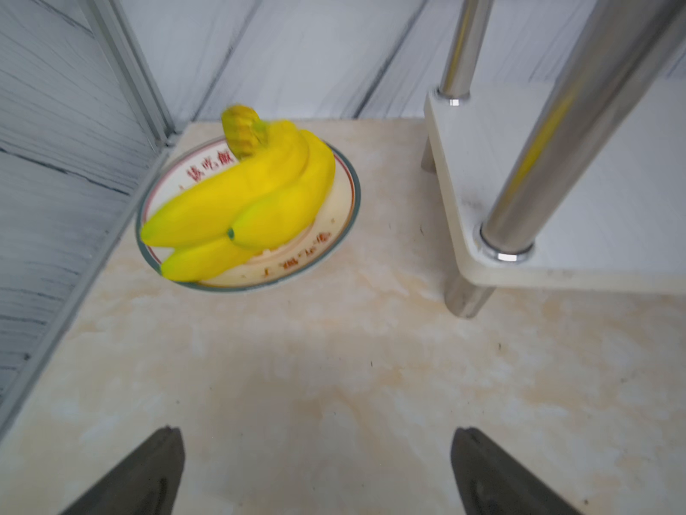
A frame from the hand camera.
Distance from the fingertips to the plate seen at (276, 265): 0.143 m.
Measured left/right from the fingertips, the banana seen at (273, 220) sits 0.023 m to the left.
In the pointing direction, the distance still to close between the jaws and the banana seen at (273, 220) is 0.125 m.
